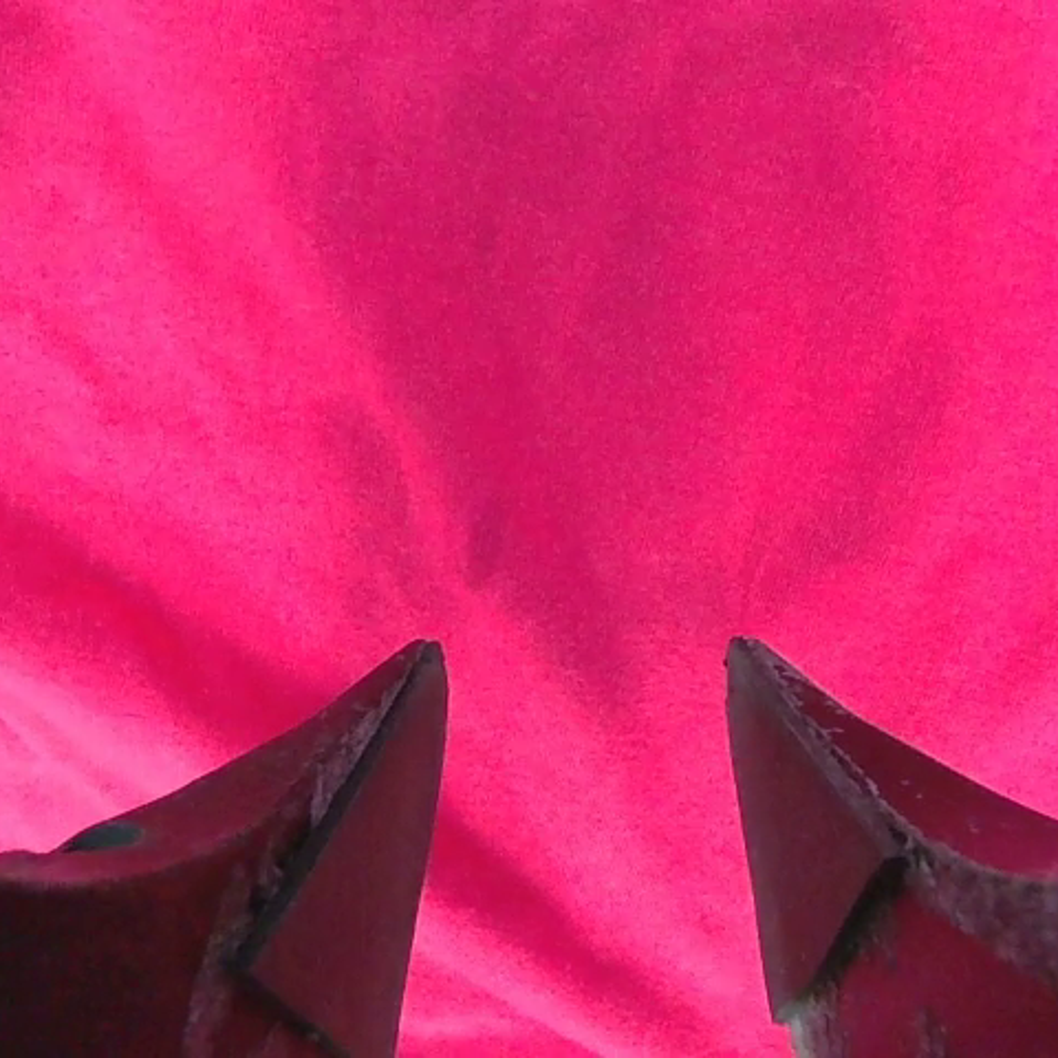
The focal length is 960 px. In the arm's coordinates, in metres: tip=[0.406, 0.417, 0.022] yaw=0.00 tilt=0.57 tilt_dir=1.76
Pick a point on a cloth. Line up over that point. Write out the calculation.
Cloth: at (245, 340)
Going straight down, the gripper lands at: (590, 636)
Error right in the picture ≈ -0.052 m
Error up in the picture ≈ 0.048 m
Picture right, in the arm's axes = (cos(yaw), sin(yaw)) = (cos(0.00), sin(0.00)) = (1.000, 0.000)
Picture up, in the arm's axes = (-sin(yaw), cos(yaw)) = (0.000, 1.000)
Move = error right · picture right + error up · picture up = -0.052 · (1.000, 0.000) + 0.048 · (0.000, 1.000) = (-0.052, 0.048) m
Target = tip + move = (0.406, 0.417) + (-0.052, 0.048) = (0.354, 0.465) m
Distance to move = √((-0.052)² + 0.048²) = 0.071 m
Lined up before the move (within 0.02 m)? 0.071 ≥ 0.02, so no
